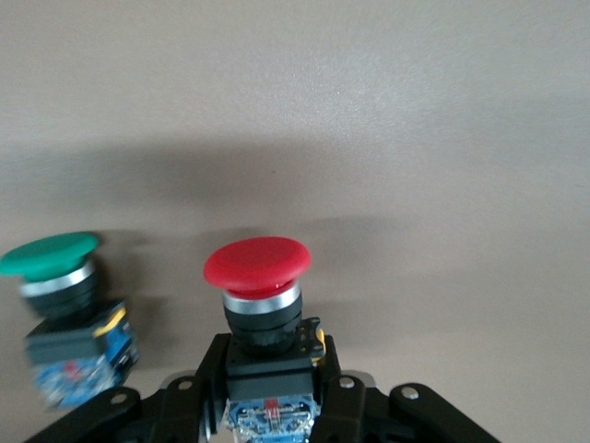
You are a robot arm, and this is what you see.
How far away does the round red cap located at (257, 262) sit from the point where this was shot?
13.0 centimeters

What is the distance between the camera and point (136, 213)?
18.0 centimeters

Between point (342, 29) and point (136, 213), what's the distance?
13.3 centimeters

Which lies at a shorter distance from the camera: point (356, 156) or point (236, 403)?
point (236, 403)

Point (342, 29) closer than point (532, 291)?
yep

